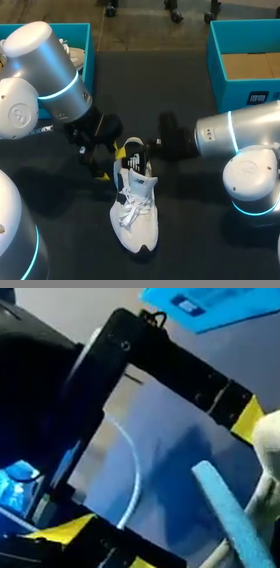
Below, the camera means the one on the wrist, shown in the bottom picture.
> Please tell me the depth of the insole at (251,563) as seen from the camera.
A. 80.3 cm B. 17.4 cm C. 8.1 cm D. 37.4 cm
C
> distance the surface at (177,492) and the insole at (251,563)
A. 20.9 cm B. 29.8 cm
B
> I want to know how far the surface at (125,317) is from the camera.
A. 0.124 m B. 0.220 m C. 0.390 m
A
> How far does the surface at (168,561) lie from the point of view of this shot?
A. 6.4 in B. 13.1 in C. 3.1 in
A
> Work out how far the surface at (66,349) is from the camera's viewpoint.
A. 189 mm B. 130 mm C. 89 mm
B
